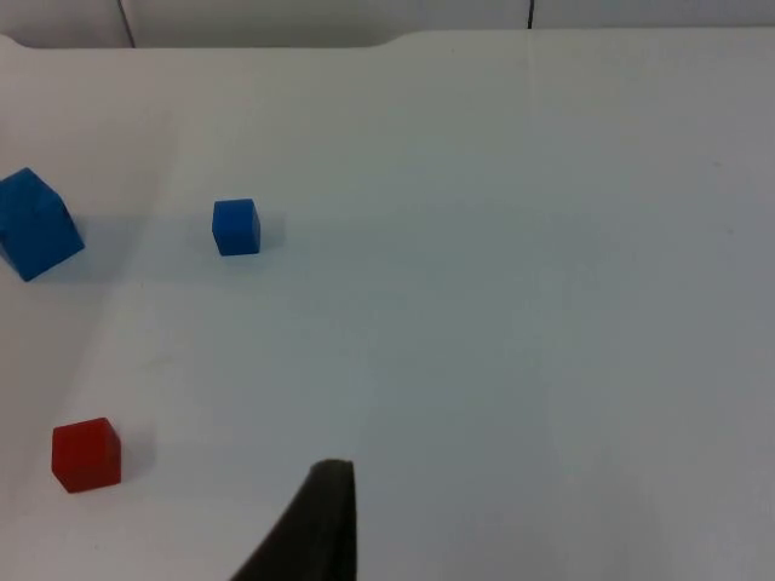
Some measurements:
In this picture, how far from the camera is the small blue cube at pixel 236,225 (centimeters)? Roughly 52.5 cm from the viewpoint.
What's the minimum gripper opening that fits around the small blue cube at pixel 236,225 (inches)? Around 1.3 in across.
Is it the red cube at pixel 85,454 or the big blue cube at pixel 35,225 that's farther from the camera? The farther one is the big blue cube.
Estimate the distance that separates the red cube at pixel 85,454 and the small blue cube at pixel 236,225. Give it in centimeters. ~19.0 cm
